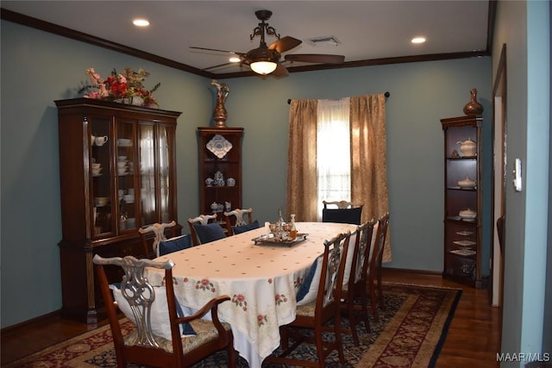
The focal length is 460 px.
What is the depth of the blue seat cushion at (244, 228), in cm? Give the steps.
Edges: (232, 231), (259, 223)
Physical size: about 27.3 cm
Size in pixels = sqrt((259 - 232)^2 + (231 - 223)^2) = 28 px
Depth = focal length * physical size / size in pixels = 460 * 27.3 / 28 = 448.5 cm
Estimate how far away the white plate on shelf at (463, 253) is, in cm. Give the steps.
Edges: (449, 252), (476, 252)
Physical size: about 31.2 cm
Size in pixels = 476 - 449 = 27 px
Depth = focal length * physical size / size in pixels = 460 * 31.2 / 27 = 531.6 cm
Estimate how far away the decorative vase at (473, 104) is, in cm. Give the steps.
Edges: (473, 88), (473, 116)
Physical size: about 31.7 cm
Size in pixels = 116 - 88 = 28 px
Depth = focal length * physical size / size in pixels = 460 * 31.7 / 28 = 520.8 cm
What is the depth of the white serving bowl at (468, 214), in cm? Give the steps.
Edges: (458, 213), (476, 213)
Physical size: about 20.9 cm
Size in pixels = 476 - 458 = 18 px
Depth = focal length * physical size / size in pixels = 460 * 20.9 / 18 = 534.1 cm
